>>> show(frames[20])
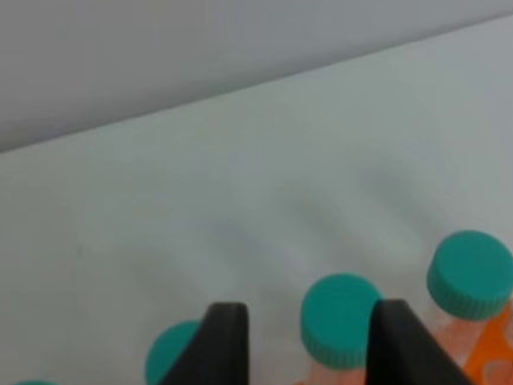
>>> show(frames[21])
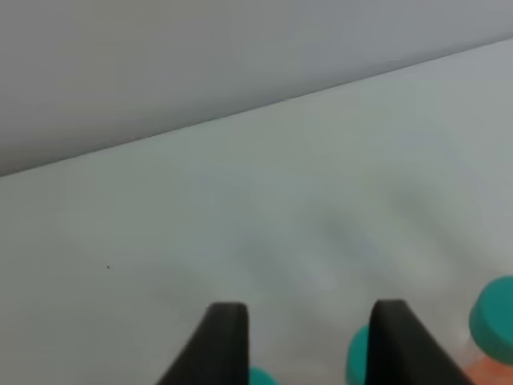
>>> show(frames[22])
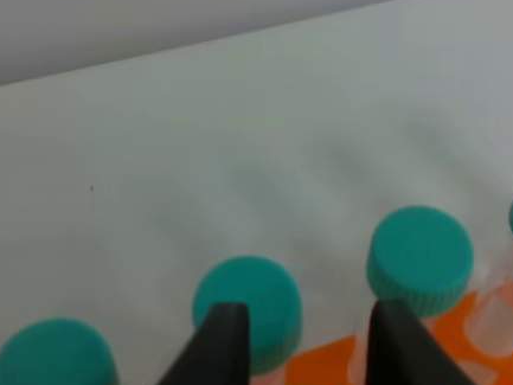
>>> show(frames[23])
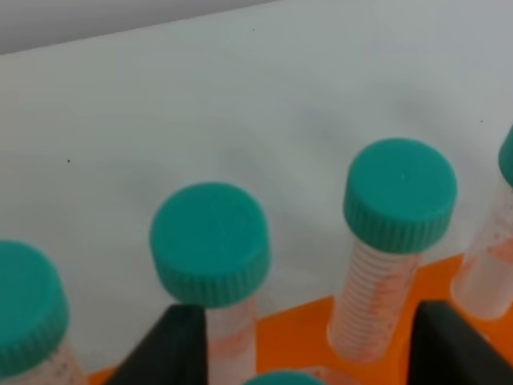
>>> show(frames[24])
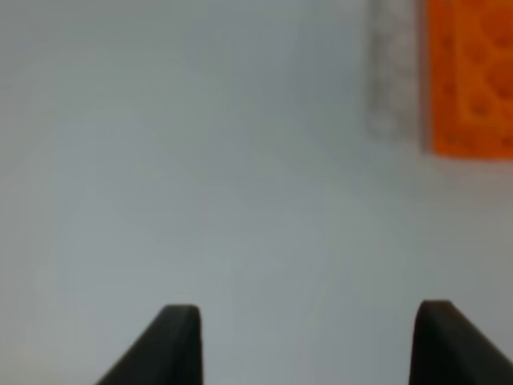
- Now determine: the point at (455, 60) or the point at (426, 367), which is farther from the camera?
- The point at (455, 60)
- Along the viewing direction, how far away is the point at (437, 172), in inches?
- 17.8 inches
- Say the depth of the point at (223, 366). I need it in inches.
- 15.6 inches
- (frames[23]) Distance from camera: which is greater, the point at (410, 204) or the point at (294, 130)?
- The point at (294, 130)
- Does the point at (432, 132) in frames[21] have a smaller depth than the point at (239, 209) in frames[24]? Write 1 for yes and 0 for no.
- 1
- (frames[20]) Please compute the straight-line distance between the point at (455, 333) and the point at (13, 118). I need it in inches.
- 9.9 inches
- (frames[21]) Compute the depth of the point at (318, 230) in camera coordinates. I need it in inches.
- 13.0 inches
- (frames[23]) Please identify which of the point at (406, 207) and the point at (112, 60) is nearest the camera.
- The point at (406, 207)
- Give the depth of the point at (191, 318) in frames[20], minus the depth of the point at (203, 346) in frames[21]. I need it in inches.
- 7.5 inches
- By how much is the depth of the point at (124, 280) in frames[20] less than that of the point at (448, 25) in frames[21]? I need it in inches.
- 3.9 inches
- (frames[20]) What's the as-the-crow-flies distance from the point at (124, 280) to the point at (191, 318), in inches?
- 1.4 inches
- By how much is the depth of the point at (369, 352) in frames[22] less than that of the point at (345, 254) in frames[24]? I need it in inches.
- 12.3 inches
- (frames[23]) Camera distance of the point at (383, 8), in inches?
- 13.5 inches
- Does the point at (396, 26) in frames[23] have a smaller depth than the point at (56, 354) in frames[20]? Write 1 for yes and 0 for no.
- 0
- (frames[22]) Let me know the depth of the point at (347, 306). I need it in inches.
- 10.2 inches
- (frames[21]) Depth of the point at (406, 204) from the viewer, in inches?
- 13.3 inches
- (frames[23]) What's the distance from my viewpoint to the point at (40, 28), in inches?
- 12.8 inches
